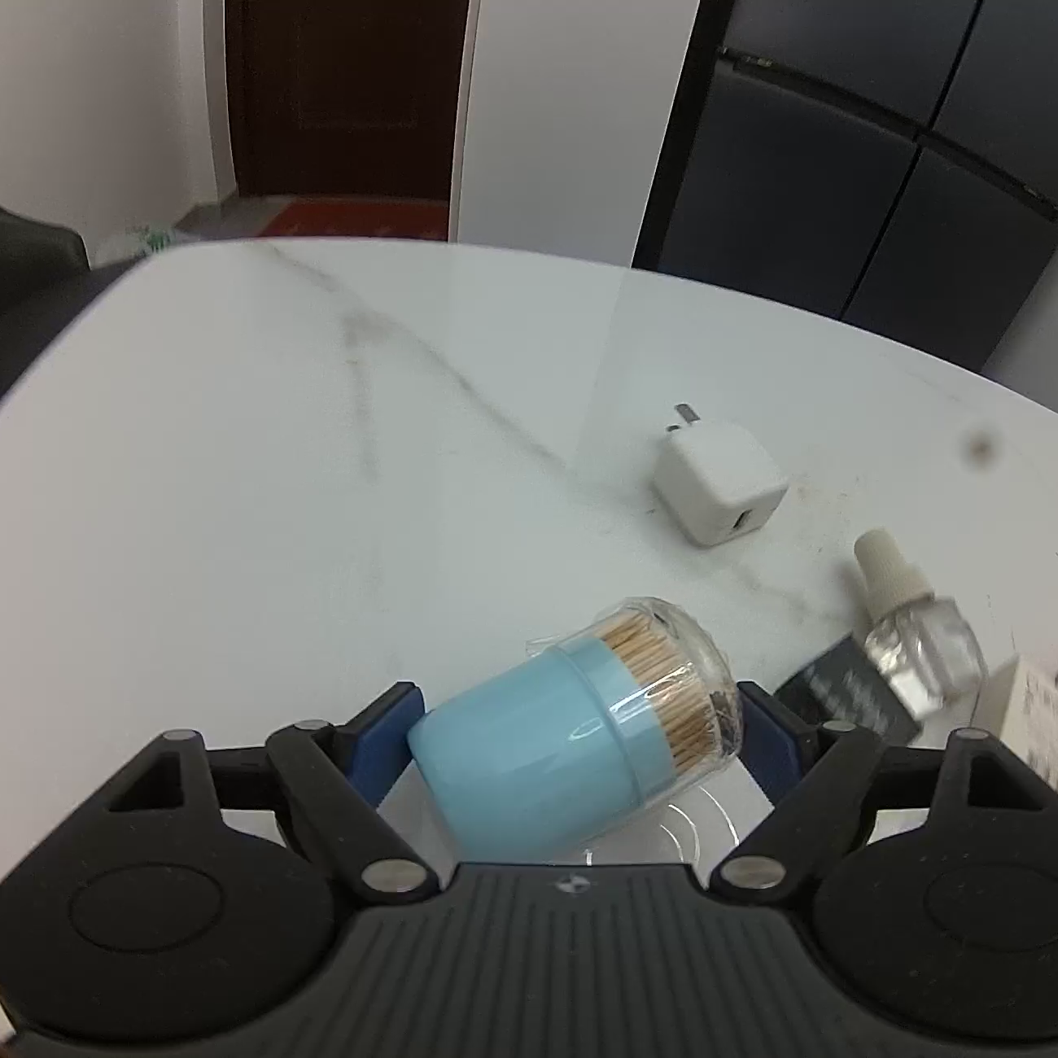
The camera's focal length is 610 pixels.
Query: Measuring x from the photo's centre, increasing to the left, is the white cube charger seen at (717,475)'s horizontal error positive or negative?
Result: negative
Query: Should the operator aim the camera further right or left to frame the white cube charger in the middle?
Result: right
Query: Would the lens need a shorter focus distance for the light blue jar than for the white cube charger?
Result: yes
Query: Is it true that the light blue jar is closer to the camera than the white cube charger?
Result: yes
